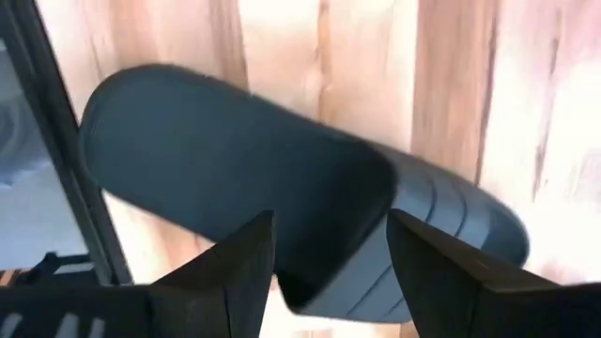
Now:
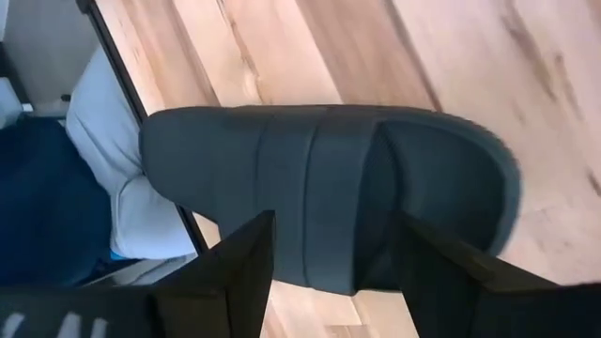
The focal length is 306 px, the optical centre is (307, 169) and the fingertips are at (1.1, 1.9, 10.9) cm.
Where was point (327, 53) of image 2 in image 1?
[420, 104]
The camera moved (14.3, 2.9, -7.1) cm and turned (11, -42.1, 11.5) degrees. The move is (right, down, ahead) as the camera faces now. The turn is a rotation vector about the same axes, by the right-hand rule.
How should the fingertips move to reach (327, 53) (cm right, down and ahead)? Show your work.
In image 1: (420, 104)
Lens distortion: small
Without the rotation = (420, 104) rotated by (-11, 42.1, -11.5) degrees = (830, 60)
Shift in x = 830 − 327 = 503 px
Pixels from centre = 830 − 307 = 523 px
Depth = (focal length × move right − pixels from centre × move ahead) / shift = (306 × 14.3 − 523 × (-7.1)) / 503 = (4375.8 − (-3713.3)) / 503 = 8089.1 / 503 = 16.1 cm
Right of the camera = (x − centre x) × depth / focal length = (327 − 307) × 16.1 / 306 = 1.1 cm
Down from the camera = (y − centre y) × depth / focal length = (53 − 169) × 16.1 / 306 = -6.1 cm
Offset = (right, down, depth) − fingertips = (1.1, -6.1, 16.1) − (1.1, 1.9, 10.9) = (0.0, -8.0, 5.2) cm
Between the fingers? no
